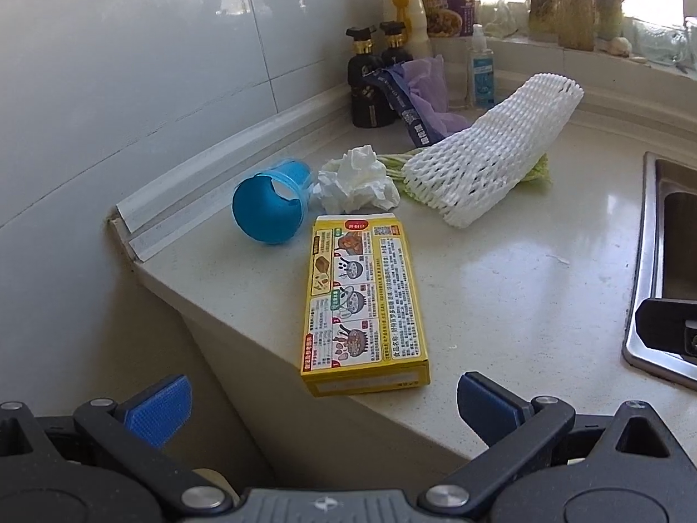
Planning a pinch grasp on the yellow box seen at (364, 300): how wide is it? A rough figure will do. 7 cm
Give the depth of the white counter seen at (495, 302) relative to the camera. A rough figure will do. 27 cm
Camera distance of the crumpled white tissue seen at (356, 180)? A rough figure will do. 37 cm
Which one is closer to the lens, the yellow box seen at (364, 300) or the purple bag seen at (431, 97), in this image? the yellow box
